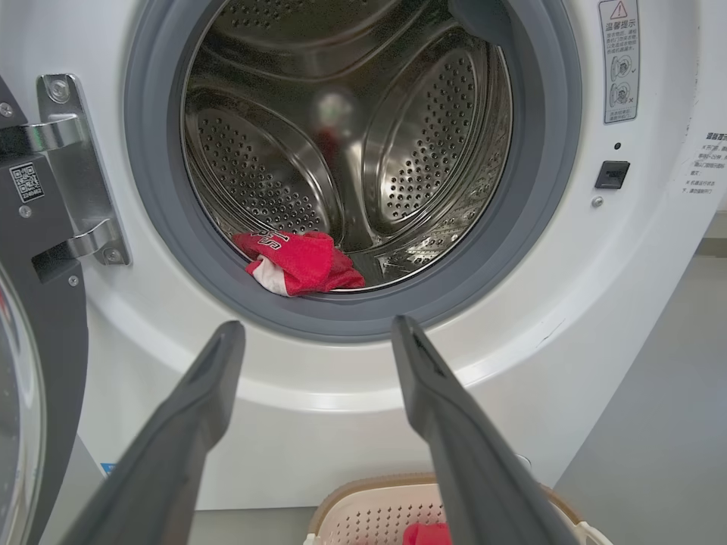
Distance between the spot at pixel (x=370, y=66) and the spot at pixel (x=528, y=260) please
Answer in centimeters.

~33.7 cm

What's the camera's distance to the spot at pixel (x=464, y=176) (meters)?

~0.602 m

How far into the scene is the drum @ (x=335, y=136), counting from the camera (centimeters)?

~55.6 cm

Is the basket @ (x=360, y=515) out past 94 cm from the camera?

no

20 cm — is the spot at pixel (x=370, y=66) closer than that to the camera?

no

